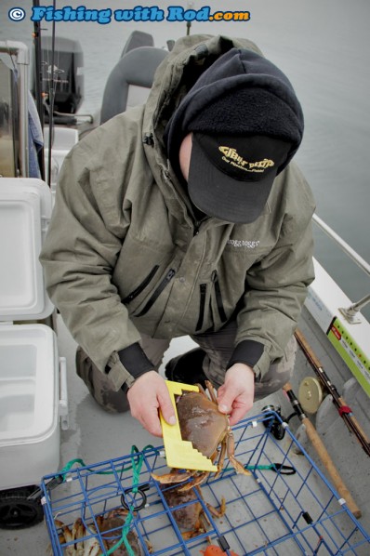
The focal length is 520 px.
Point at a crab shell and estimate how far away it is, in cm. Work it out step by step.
Pixel: (204, 434)
Opposite edges: (204, 480), (205, 382)
Span in the image = √((205 - 204)² + (480 - 382)²) = 98 px
Real span ≈ 20.3 cm
Distance from the camera = focal length × real span / span in the image = 520 × 20.3 / 98 = 107.7 cm
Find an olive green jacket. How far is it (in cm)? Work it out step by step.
Pixel: (163, 244)
Opposite edges: (96, 130), (263, 373)
Span in the image = √((263 - 96)² + (373 - 130)²) = 295 px
Real span ≈ 63.4 cm
Distance from the camera = focal length × real span / span in the image = 520 × 63.4 / 295 = 111.8 cm
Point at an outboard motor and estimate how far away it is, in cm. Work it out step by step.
Pixel: (62, 75)
Opposite edges: (59, 37), (67, 122)
Span in the image = √((67 - 59)² + (122 - 37)²) = 85 px
Real span ≈ 50.2 cm
Distance from the camera = focal length × real span / span in the image = 520 × 50.2 / 85 = 307.1 cm
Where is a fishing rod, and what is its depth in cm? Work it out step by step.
Pixel: (322, 452)
Opposite edges: (285, 384), (358, 517)
Span in the image = √((358 - 285)² + (517 - 384)²) = 152 px
Real span ≈ 40.7 cm
Distance from the camera = focal length × real span / span in the image = 520 × 40.7 / 152 = 139.2 cm
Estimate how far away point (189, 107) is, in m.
0.903
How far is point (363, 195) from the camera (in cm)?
403.1
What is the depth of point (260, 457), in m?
1.468
